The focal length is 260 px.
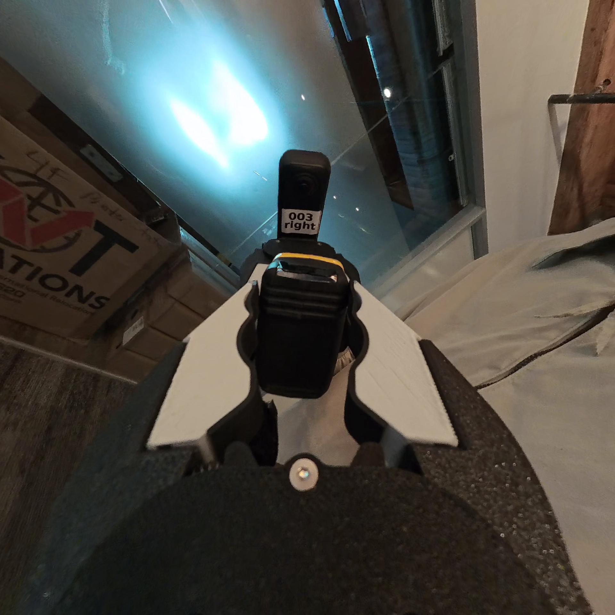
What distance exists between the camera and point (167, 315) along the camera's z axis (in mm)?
1403

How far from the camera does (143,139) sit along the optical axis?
93.7 cm

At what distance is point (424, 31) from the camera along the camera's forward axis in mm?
1140

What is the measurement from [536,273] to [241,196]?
1.12 meters

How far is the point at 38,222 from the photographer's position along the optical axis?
1018 mm

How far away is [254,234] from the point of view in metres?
1.30

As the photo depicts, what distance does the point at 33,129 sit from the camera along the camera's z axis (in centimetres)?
101.7

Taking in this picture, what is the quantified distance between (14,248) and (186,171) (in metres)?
0.76

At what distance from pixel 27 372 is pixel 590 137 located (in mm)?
3340

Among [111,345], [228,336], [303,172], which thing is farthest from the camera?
[111,345]

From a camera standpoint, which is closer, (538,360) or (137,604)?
(137,604)

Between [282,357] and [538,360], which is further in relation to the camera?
[538,360]

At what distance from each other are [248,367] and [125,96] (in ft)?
3.98

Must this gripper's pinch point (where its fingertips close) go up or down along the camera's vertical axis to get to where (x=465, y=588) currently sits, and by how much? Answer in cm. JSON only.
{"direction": "down", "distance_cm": 5.7}

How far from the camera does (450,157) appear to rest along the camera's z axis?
156.1 cm

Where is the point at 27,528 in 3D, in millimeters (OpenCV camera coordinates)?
(-886, 700, 817)

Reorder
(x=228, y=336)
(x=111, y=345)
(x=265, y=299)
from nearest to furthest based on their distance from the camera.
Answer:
(x=228, y=336) < (x=265, y=299) < (x=111, y=345)

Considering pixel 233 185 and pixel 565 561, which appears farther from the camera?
pixel 233 185

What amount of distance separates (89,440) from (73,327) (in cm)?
59.2

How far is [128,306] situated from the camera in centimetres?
160.5

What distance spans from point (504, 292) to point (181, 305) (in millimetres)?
1445

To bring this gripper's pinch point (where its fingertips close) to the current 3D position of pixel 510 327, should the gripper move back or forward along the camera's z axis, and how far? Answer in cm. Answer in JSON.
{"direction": "forward", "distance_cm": 16.5}

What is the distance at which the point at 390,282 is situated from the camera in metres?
1.84

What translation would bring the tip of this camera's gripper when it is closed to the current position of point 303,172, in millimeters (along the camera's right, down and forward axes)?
(-3, -103, 71)

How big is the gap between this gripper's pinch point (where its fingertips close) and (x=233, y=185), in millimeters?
1161

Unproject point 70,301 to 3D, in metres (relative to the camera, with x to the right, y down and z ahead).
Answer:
(-1.154, -0.029, 1.259)

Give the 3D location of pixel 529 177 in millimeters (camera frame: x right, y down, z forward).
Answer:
(1521, -890, 1764)
